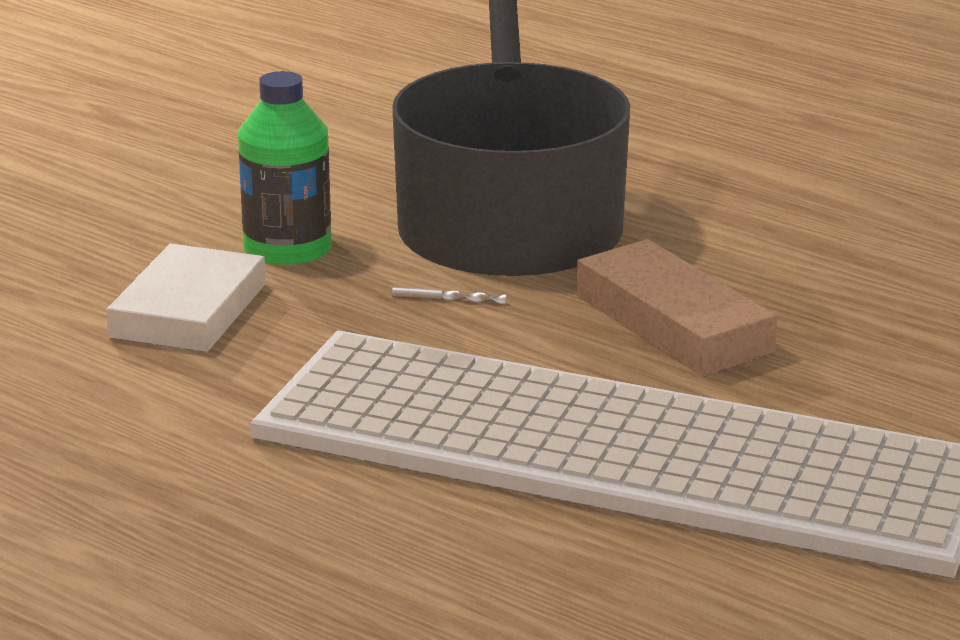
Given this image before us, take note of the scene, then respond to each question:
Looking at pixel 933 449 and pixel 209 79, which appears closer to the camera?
pixel 933 449

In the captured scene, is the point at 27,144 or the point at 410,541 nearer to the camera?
the point at 410,541

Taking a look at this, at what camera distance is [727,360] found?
1535mm

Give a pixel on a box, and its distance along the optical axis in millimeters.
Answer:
[677, 307], 1554 millimeters

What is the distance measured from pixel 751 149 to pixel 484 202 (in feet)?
1.022

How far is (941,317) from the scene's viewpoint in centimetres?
160.4

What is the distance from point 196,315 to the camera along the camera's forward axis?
155.7 cm

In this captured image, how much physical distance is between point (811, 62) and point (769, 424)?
2.161ft

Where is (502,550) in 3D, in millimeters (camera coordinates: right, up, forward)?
(13, -131, 1347)

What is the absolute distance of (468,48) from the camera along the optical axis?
6.742ft

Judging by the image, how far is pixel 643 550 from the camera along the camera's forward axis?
1347 millimetres

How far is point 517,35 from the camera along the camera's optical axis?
5.922 ft

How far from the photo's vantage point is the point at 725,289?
157.8 centimetres

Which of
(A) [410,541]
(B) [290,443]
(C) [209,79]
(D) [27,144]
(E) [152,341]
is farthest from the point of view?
(C) [209,79]

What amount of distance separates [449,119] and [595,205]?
0.537 ft

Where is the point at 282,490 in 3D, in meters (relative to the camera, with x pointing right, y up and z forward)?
(-0.117, -0.101, 1.405)

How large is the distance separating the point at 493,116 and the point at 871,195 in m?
0.291

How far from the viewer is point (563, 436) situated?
143.0cm
